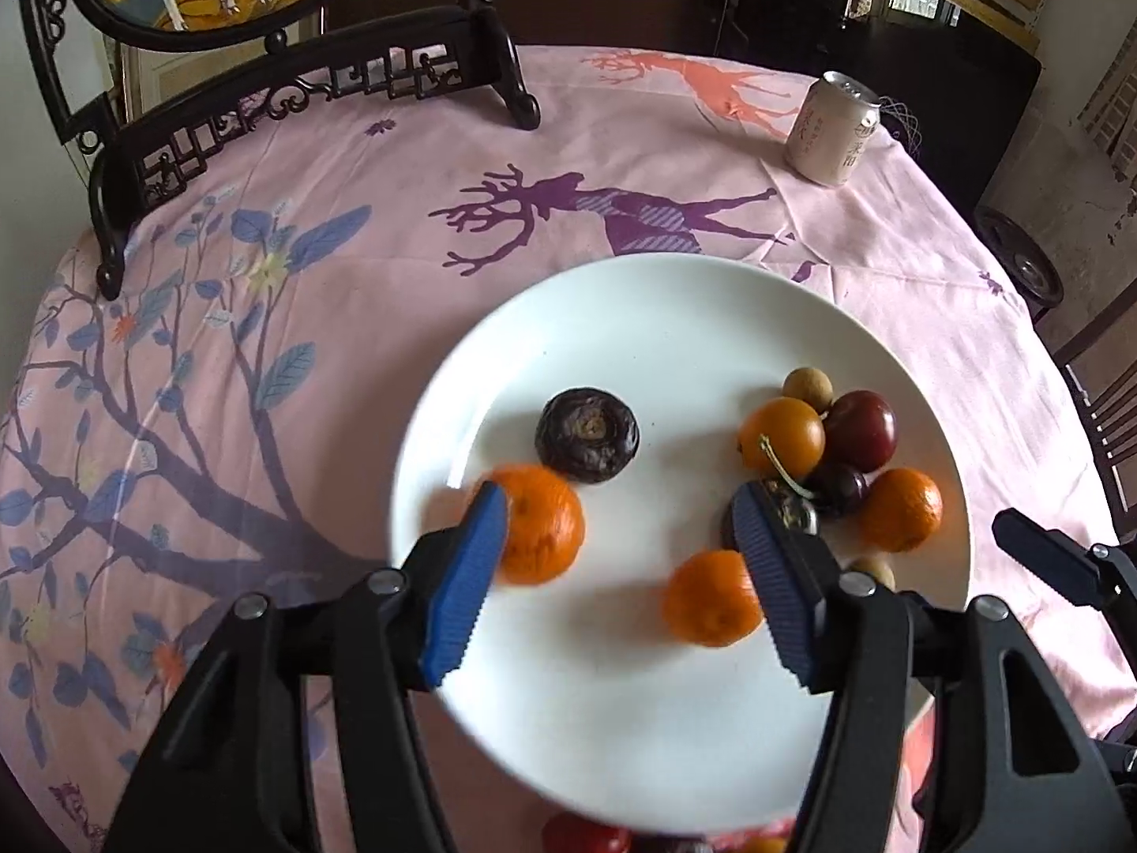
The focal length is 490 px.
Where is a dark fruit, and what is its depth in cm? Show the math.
Location: (586, 431)
Opposite edges: (542, 412), (633, 457)
Size in pixels = √((633 − 542)² + (457 − 412)²) = 102 px
Physical size ≈ 4.0 cm
Depth = focal length × physical size ÷ size in pixels = 490 × 4.0 ÷ 102 = 19.2 cm
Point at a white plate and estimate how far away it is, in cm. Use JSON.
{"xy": [634, 727], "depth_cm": 14.5}
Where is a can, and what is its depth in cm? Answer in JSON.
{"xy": [840, 114], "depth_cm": 31.7}
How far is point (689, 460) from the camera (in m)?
0.211
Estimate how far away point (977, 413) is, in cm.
25.8
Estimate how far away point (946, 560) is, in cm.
17.8
